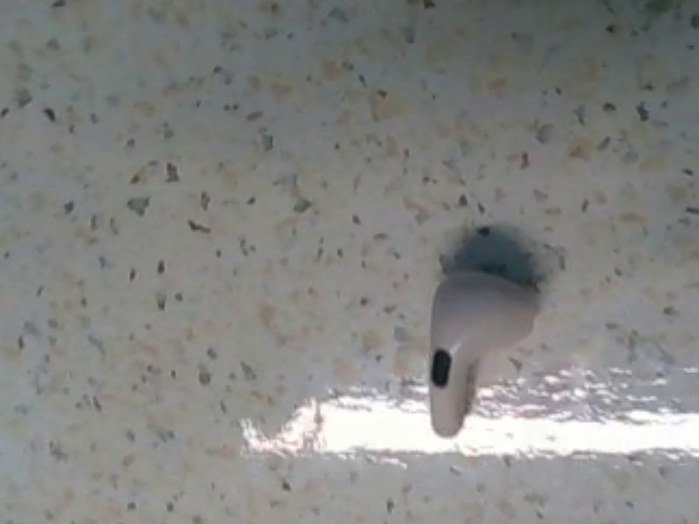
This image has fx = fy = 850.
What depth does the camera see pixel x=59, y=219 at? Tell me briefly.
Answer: Roughly 6.5 inches.
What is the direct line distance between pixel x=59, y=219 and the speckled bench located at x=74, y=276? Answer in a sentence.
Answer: The distance is about 0.4 inches.
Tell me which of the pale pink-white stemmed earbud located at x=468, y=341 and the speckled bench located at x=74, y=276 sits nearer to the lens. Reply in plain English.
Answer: The pale pink-white stemmed earbud, by the look of it.
